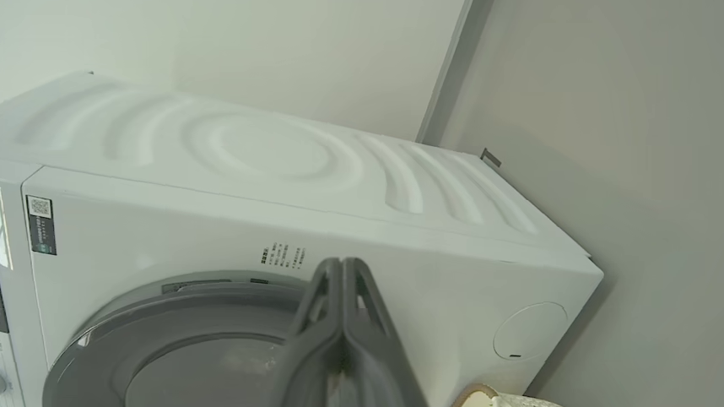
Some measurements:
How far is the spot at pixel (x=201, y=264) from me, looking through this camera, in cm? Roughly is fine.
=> Roughly 38 centimetres.
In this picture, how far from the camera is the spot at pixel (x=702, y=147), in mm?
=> Close to 472 millimetres.
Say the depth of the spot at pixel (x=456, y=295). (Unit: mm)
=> It's roughly 472 millimetres from the lens.
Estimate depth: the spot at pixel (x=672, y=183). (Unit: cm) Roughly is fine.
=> Roughly 50 centimetres.
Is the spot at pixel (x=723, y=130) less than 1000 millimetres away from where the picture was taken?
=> yes
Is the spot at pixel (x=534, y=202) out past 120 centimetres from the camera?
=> no
